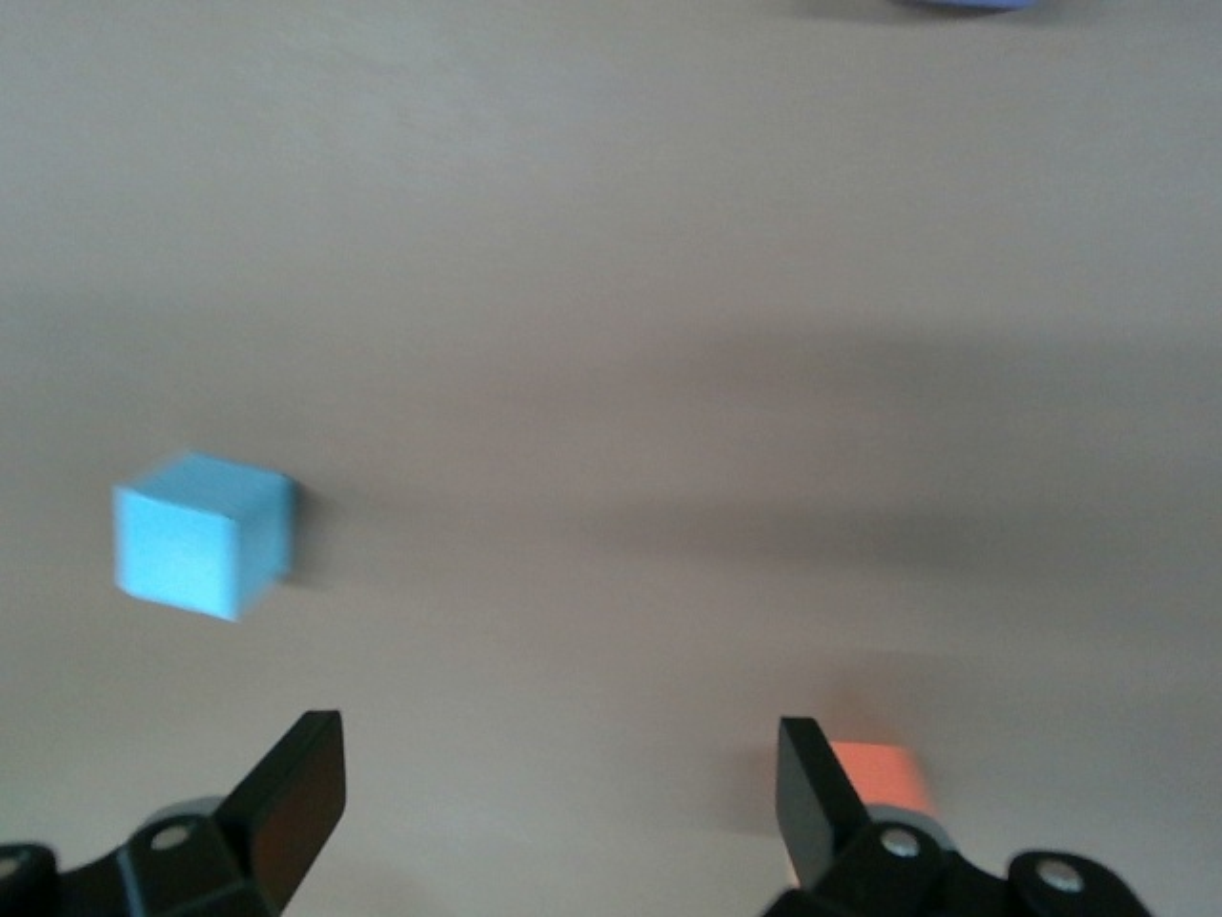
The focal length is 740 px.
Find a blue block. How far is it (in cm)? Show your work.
Location: (201, 533)
Edge pixels: (113, 514), (294, 554)
Size in pixels = √((294 − 113)² + (554 − 514)²) = 185 px
Real size ≈ 9.7 cm
Distance = focal length × real size ÷ size in pixels = 740 × 9.7 ÷ 185 = 38.8 cm
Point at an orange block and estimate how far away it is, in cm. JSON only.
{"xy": [883, 774], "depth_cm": 42.7}
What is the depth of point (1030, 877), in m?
0.10
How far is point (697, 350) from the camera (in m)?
0.38
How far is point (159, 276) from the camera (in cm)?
38.9
